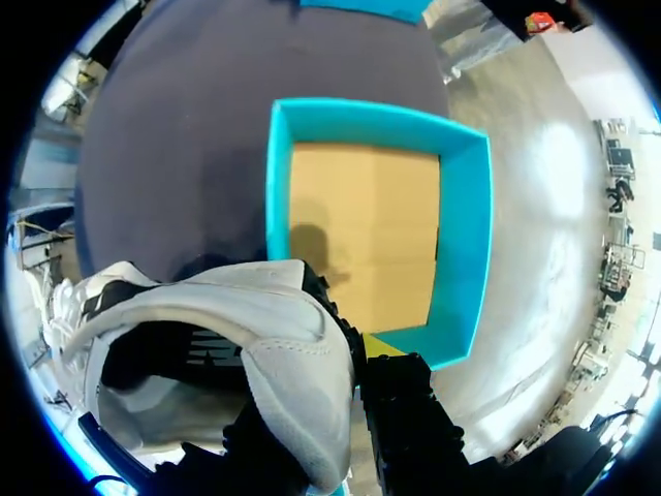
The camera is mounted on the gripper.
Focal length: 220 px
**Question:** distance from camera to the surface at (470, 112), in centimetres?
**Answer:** 119.4 cm

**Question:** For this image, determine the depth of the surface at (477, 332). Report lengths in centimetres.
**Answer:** 155.1 cm

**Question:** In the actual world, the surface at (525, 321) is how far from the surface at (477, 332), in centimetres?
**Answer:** 89.1 cm

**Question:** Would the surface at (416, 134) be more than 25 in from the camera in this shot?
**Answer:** no

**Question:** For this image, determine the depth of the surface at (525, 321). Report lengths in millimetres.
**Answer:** 1730 mm

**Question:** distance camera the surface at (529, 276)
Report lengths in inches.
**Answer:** 63.2 in

